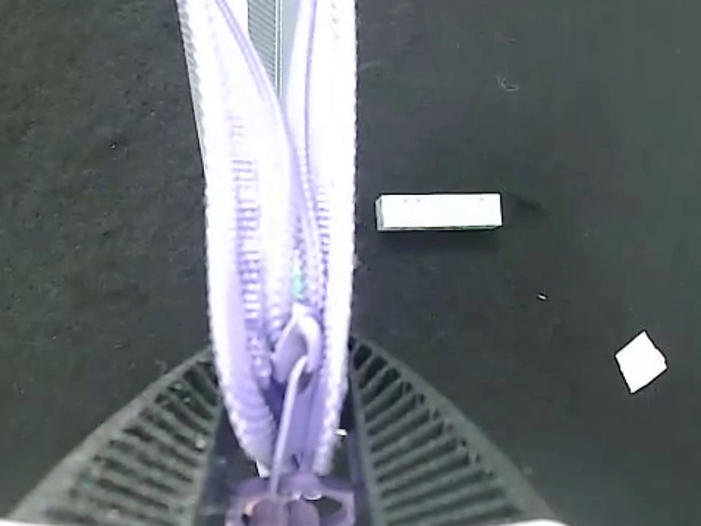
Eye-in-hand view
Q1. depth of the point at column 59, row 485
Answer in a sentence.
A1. Seen from the camera, the point at column 59, row 485 lies at a depth of 8.7cm.

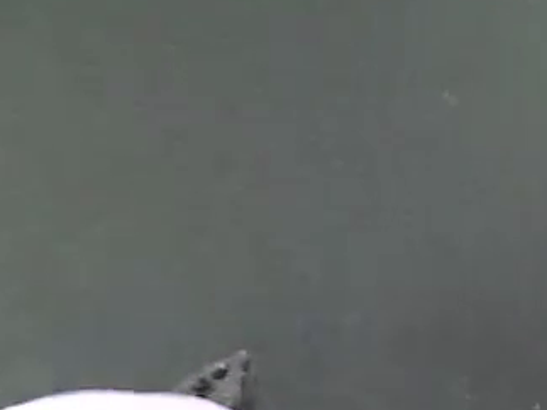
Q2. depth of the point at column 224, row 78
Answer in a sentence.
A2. Seen from the camera, the point at column 224, row 78 lies at a depth of 26.6cm.

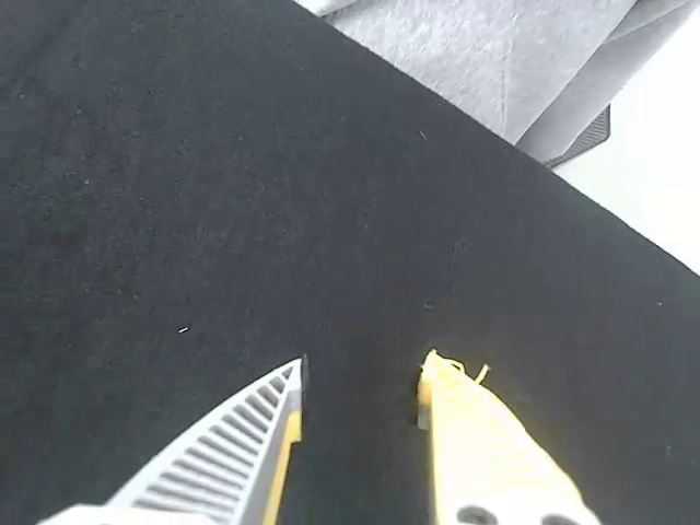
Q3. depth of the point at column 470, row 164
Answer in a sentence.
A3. Seen from the camera, the point at column 470, row 164 lies at a depth of 33.5cm.

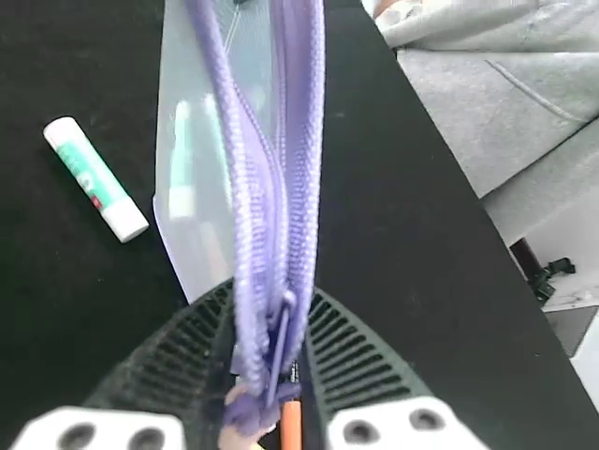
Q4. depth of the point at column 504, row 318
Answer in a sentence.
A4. Seen from the camera, the point at column 504, row 318 lies at a depth of 42.7cm.

